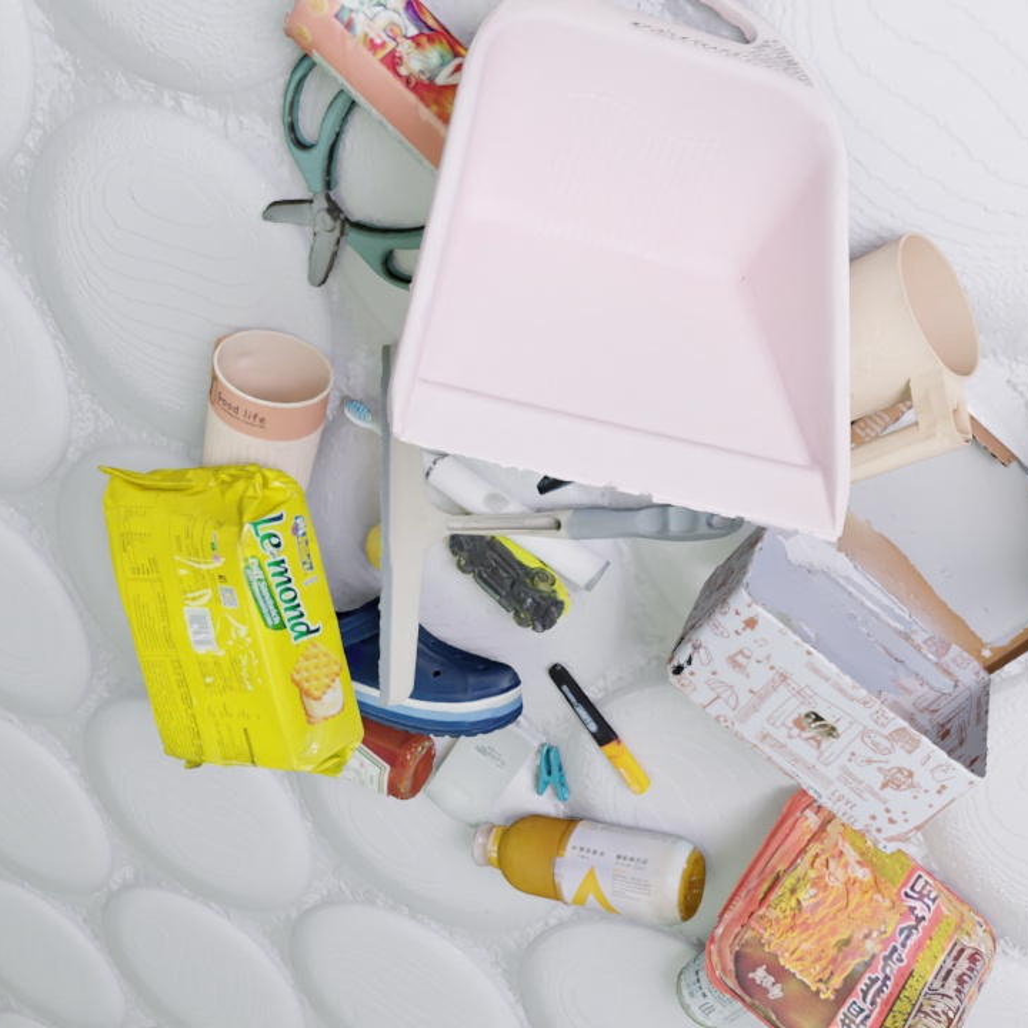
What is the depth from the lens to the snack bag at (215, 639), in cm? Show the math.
Edges: (195, 468), (270, 770)
Real span parallel to the image plane ≈ 22.2 cm
Span in the image = sqrt((270 - 195)^2 + (770 - 468)^2) = 311 px
Focal length ≈ 1310 px
Depth = focal length * real span / span in the image = 1310 * 22.2 / 311 = 93.5 cm
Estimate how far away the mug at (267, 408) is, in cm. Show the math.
Edges: (280, 331), (249, 463)
Real span parallel to the image plane ≈ 9.8 cm
Span in the image = sqrt((280 - 249)^2 + (463 - 331)^2) = 136 px
Depth = focal length * real span / span in the image = 1310 * 9.8 / 136 = 94.4 cm
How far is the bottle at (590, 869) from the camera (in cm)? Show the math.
Edges: (473, 841), (705, 889)
Real span parallel to the image plane ≈ 18.8 cm
Span in the image = sqrt((705 - 473)^2 + (889 - 841)^2) = 237 px
Depth = focal length * real span / span in the image = 1310 * 18.8 / 237 = 103.9 cm
